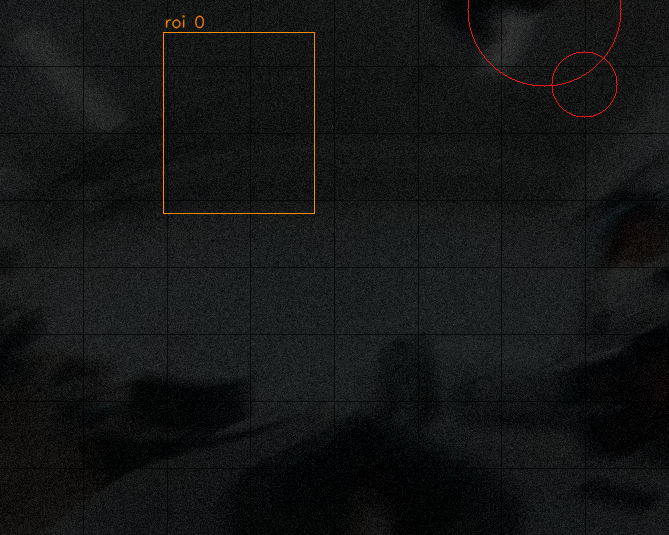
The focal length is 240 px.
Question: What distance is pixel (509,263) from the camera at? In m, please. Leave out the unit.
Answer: 2.00

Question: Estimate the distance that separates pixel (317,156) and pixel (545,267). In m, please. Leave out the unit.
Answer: 2.49

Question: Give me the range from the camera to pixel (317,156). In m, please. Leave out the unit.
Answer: 2.12

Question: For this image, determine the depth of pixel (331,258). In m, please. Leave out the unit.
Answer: 2.27

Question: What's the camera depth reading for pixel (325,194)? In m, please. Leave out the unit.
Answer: 2.54

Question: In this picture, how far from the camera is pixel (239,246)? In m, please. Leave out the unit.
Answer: 2.47

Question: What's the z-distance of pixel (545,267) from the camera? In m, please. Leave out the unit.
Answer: 1.92

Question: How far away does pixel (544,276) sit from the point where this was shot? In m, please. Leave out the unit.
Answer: 1.89

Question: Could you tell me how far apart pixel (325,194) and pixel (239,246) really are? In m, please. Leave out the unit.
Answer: 1.04

